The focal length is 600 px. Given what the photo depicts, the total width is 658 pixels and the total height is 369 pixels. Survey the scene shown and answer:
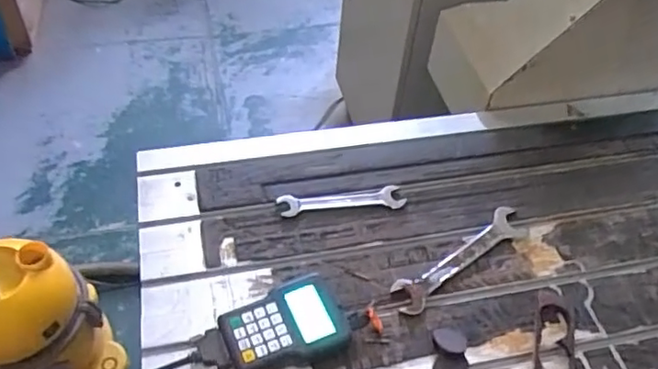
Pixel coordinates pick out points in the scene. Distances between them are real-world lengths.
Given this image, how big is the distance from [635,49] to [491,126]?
27.1cm

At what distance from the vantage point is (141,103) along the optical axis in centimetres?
215.4

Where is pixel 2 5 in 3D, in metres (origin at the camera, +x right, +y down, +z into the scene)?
(-1.118, -0.615, 2.045)

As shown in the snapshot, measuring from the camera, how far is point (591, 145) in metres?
1.03

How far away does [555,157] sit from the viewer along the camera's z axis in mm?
1011

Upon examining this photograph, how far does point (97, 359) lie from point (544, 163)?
113.2 centimetres

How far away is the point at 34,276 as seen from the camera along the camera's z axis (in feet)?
4.04

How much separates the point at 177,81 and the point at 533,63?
153.6 centimetres

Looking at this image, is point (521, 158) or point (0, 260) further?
point (0, 260)

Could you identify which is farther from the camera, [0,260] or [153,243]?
[0,260]

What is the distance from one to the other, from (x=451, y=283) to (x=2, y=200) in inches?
60.24

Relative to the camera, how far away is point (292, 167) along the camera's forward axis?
3.133ft

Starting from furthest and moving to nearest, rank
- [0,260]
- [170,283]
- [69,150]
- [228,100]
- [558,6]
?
1. [228,100]
2. [69,150]
3. [0,260]
4. [558,6]
5. [170,283]

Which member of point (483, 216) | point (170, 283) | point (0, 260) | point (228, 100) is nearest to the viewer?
point (170, 283)

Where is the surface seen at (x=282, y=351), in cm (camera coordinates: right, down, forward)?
(-5.6, 20.2, 72.3)

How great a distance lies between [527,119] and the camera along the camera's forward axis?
3.531ft

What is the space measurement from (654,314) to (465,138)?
390 mm

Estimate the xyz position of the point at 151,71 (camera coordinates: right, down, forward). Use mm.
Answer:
(-681, -435, 2290)

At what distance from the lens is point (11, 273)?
48.17 inches

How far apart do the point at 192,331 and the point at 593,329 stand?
1.737ft

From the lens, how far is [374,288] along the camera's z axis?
32.21 inches

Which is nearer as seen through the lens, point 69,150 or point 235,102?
point 69,150

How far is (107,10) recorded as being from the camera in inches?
96.99
